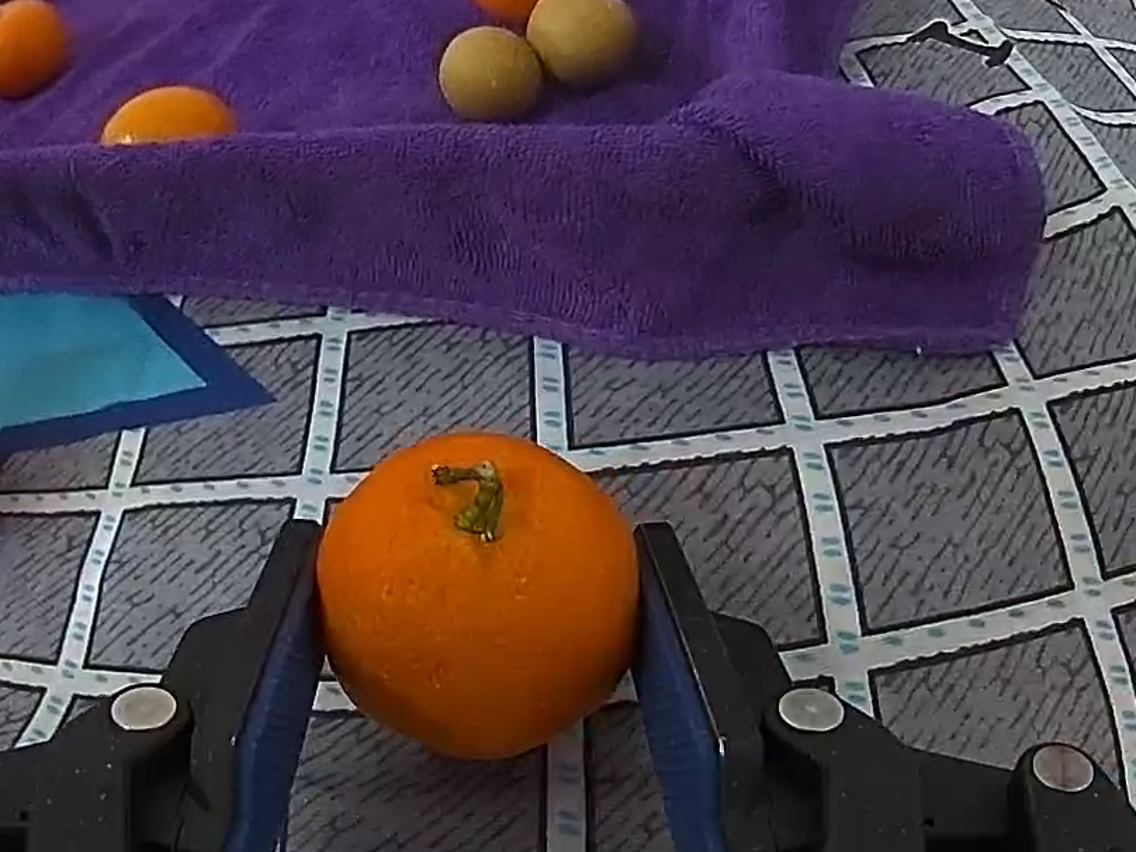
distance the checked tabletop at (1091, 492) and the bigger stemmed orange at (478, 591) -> around 10.3cm
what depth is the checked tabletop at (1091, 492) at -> around 11.5cm
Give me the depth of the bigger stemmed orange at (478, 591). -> around 9.3cm
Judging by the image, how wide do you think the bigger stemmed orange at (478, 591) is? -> around 3.9cm
